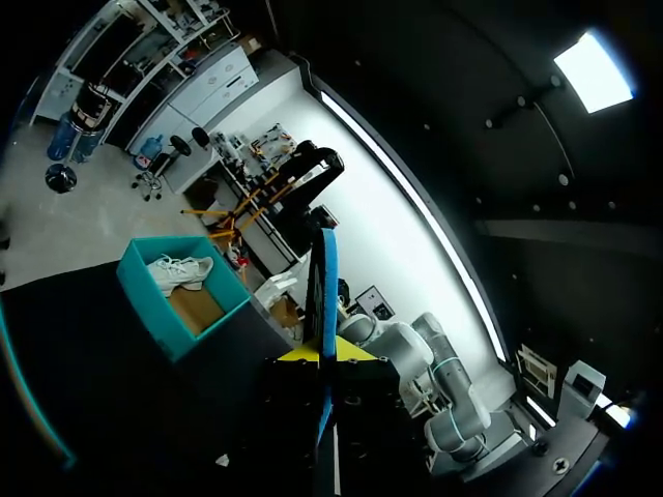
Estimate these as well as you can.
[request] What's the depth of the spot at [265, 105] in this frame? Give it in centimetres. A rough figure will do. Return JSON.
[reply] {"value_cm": 282}
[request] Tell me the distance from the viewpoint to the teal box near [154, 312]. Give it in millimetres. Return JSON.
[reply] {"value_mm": 381}
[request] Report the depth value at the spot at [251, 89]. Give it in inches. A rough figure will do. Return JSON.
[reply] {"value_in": 92}
